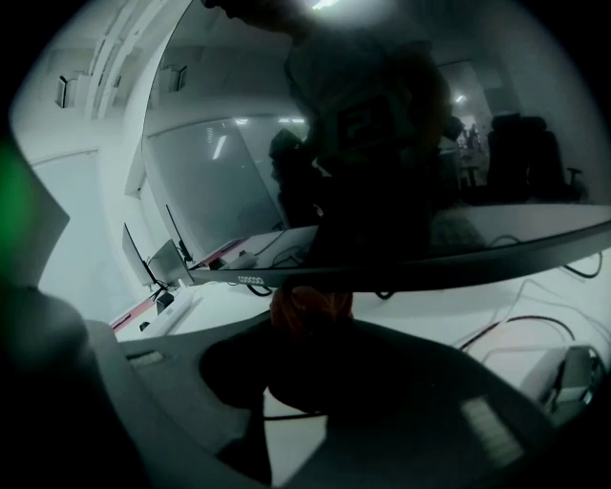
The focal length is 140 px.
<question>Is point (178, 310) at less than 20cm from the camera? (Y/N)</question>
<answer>N</answer>
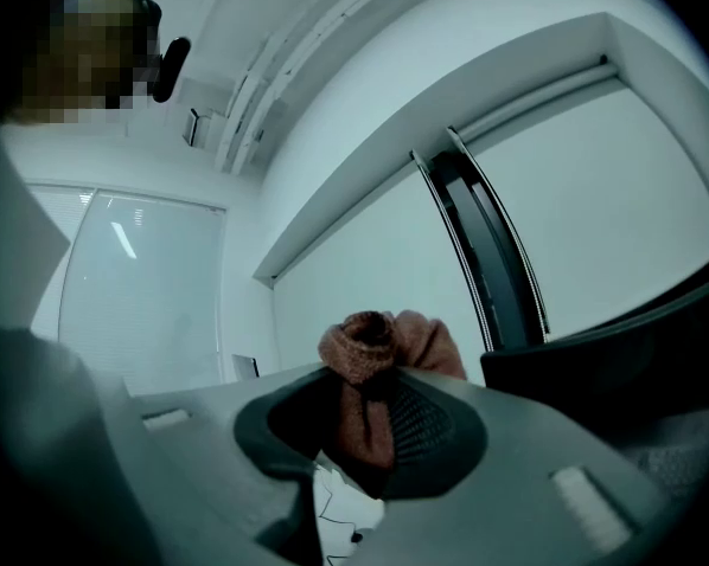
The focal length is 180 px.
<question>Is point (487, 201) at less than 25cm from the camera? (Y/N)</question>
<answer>N</answer>
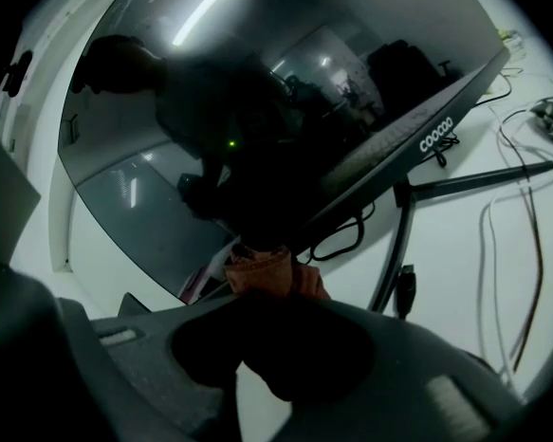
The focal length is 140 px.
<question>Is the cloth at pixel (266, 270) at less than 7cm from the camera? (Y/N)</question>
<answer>N</answer>
